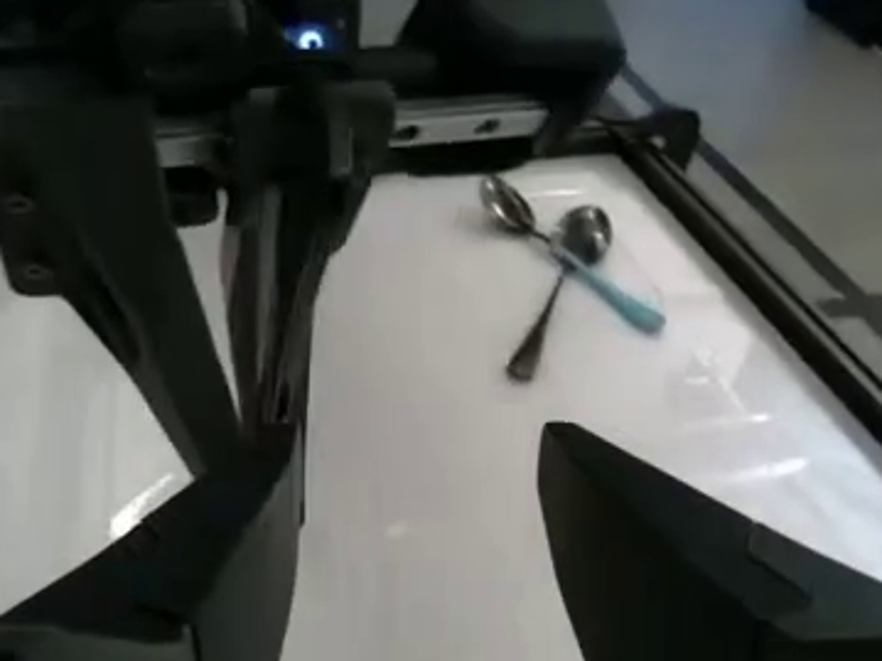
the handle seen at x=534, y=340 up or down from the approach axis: down
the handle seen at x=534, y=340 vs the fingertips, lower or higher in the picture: higher
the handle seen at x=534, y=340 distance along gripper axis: 360mm
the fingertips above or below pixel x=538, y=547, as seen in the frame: above
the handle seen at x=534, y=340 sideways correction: right 89mm
